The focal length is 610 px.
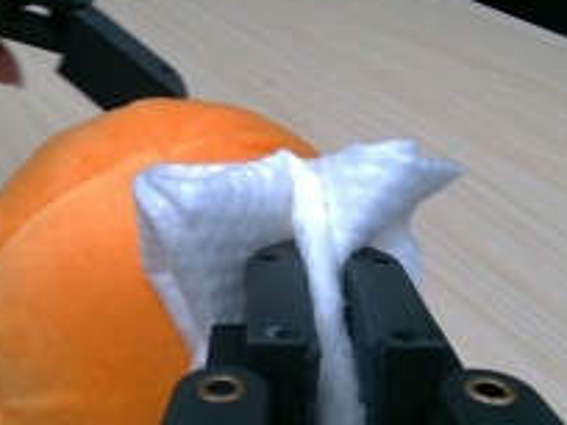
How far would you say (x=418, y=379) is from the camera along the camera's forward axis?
0.244 ft

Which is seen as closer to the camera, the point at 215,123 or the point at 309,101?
the point at 215,123

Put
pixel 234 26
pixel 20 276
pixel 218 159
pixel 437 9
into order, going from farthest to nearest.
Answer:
pixel 437 9 > pixel 234 26 > pixel 218 159 > pixel 20 276

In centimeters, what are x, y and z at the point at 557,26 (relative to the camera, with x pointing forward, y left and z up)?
(149.0, -65.0, 44.1)

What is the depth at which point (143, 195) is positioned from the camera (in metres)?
0.096

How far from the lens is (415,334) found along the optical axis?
0.076 metres

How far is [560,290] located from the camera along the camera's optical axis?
0.919 ft

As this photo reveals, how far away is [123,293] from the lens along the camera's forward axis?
10.5cm

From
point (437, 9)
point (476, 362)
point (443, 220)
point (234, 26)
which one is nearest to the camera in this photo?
point (476, 362)

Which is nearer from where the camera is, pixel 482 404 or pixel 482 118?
pixel 482 404

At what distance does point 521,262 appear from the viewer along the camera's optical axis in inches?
11.56

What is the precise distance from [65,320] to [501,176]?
29.9 centimetres

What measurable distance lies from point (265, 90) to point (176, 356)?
1.084 feet

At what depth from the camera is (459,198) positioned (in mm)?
332

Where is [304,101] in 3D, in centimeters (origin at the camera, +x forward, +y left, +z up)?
(40.8, -1.3, 7.3)

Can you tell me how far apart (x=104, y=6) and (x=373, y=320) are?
0.505m

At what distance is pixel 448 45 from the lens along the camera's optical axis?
0.494 m

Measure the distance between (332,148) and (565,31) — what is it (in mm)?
1351

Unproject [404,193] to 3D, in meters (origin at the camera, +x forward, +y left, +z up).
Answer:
(0.118, -0.023, 0.004)

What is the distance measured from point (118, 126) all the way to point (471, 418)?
96 mm

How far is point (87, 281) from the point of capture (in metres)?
0.105

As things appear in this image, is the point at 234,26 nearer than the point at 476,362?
No
